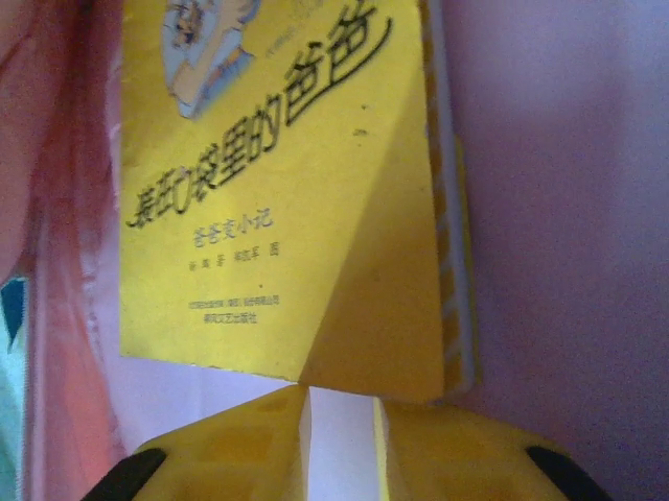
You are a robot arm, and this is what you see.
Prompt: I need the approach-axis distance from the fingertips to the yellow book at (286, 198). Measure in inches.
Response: 1.1 in

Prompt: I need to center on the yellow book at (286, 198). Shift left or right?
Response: Left

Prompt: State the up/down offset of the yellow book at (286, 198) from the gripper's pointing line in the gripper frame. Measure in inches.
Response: Up by 1.6 in

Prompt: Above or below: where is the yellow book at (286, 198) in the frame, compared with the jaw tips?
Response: Above

